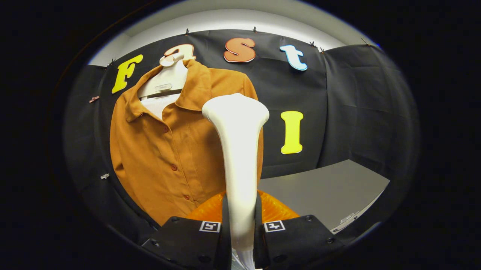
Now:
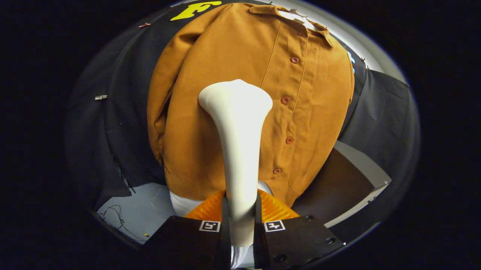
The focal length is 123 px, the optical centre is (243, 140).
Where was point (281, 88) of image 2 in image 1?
[179, 191]
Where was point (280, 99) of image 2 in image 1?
[183, 198]
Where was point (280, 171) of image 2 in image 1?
hidden
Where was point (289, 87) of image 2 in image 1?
[183, 189]
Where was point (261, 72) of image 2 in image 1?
[163, 185]
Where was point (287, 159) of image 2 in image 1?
hidden
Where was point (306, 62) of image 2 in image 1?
[182, 164]
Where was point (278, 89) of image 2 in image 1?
[178, 192]
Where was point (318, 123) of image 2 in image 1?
hidden
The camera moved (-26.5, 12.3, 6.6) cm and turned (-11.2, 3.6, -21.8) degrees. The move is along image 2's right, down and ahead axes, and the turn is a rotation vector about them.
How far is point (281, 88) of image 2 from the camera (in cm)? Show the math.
Match in image 1: (179, 191)
Lens distortion: too large to triangulate
Depth by eye: about 18.1 cm
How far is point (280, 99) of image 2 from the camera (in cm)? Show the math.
Match in image 1: (183, 198)
Lens distortion: too large to triangulate
Depth by eye: about 18.8 cm
